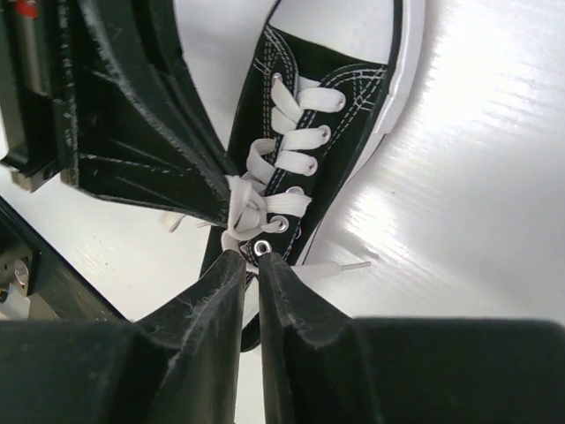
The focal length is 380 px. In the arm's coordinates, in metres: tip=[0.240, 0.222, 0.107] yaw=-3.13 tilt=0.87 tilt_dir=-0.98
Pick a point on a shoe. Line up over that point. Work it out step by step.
Shoe: pixel (331, 71)
Spot straight below the gripper: (342, 217)
Error right in the picture ≈ 0.008 m, after correcting for the viewing angle (in raw pixels, the point is left of the landing spot)
Error up in the picture ≈ 0.077 m
Picture right, in the arm's axes = (cos(yaw), sin(yaw)) = (cos(-3.13), sin(-3.13)) = (-1.000, -0.012)
Picture up, in the arm's axes = (-sin(yaw), cos(yaw)) = (0.012, -1.000)
Move = error right × picture right + error up × picture up = 0.008 × (-1.000, -0.012) + 0.077 × (0.012, -1.000) = (-0.007, -0.077) m
Target = tip + move = (0.240, 0.222) + (-0.007, -0.077) = (0.233, 0.145) m
Length of the move = √((-0.007)² + (-0.077)²) = 0.077 m
Lined up before the move (within 0.02 m)? 0.077 ≥ 0.02, so no
